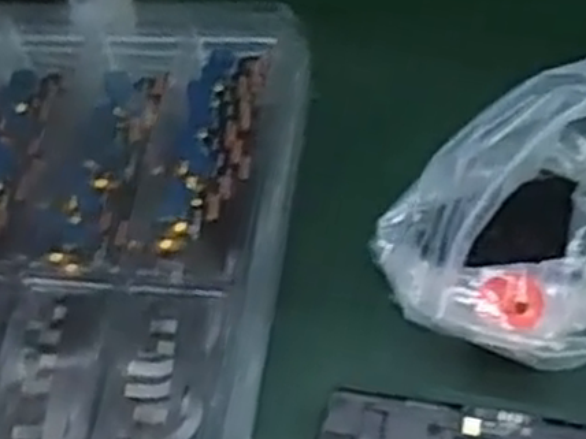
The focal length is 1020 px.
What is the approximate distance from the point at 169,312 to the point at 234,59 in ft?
0.427

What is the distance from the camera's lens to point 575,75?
0.359m

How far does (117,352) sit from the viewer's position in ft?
1.160

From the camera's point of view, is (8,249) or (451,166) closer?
(451,166)

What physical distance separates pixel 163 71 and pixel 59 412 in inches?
6.39

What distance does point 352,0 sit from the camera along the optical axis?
493 millimetres

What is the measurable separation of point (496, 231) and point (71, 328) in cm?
15.6

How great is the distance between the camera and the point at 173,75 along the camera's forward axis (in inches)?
17.29

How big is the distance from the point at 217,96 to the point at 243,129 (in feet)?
0.072

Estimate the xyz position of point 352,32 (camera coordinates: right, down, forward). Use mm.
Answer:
(27, -88, 492)

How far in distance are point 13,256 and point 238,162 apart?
9.6cm

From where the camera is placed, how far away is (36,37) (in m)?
0.461

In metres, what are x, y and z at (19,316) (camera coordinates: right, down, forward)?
(-0.101, 0.036, 0.371)

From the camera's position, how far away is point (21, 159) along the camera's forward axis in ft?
1.381

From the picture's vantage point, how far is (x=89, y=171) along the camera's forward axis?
413 millimetres

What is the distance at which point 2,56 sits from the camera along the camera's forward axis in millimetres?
456

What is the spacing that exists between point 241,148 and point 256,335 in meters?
0.079

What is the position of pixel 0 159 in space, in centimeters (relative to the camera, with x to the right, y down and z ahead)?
(-12.2, -2.5, 42.2)

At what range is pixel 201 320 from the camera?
36.6 cm
